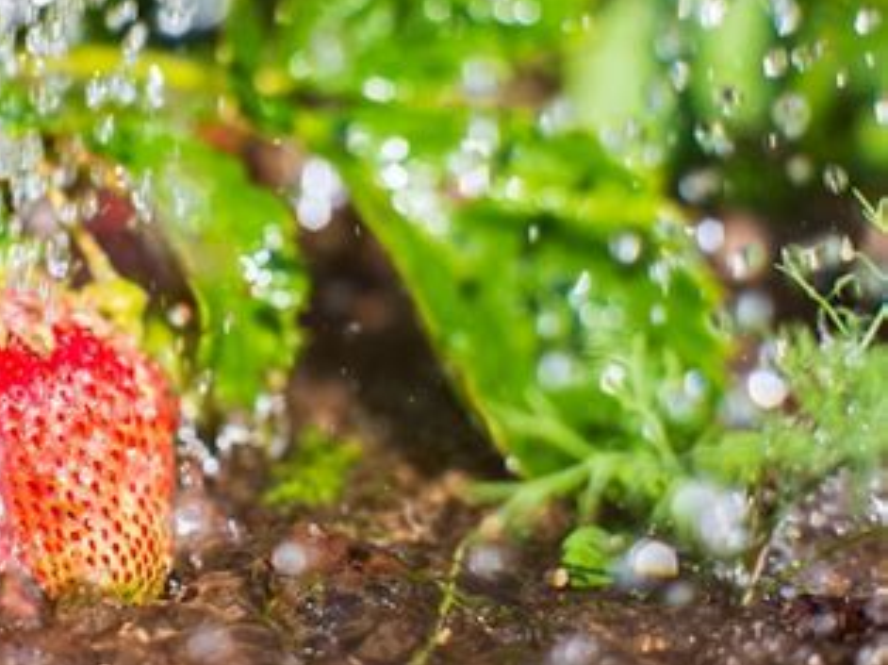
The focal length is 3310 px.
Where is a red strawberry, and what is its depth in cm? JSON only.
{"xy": [60, 448], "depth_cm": 39.6}
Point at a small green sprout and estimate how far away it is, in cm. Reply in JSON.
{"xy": [312, 471], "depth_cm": 45.5}
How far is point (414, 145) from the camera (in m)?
0.447
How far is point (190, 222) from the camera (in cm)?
43.7
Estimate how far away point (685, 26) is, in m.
0.518
